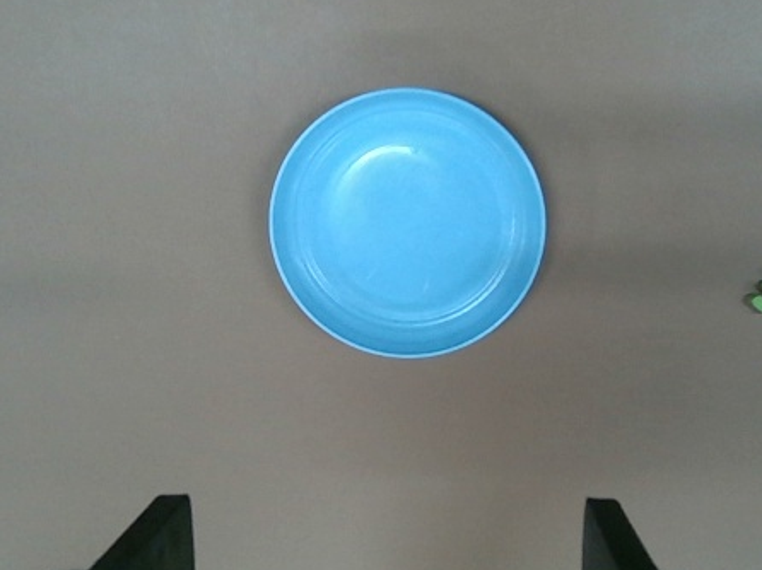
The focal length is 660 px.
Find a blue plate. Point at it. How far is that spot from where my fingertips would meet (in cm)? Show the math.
Where the fingertips would meet: at (387, 535), depth ≈ 16.4 cm
Blue plate: at (409, 222), depth ≈ 49.9 cm
Ahead = object depth − fingertip depth = 49.9 − 16.4 = 33.5 cm
Right of the fingertips ≈ -0.5 cm
Down from the fingertips ≈ -11.0 cm
Distance = √(ahead² + right² + down²) = √(33.5² + (-0.5)² + (-11.0)²) = 35.3 cm
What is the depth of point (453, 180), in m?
0.489
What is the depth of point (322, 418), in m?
0.556
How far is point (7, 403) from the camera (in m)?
0.555
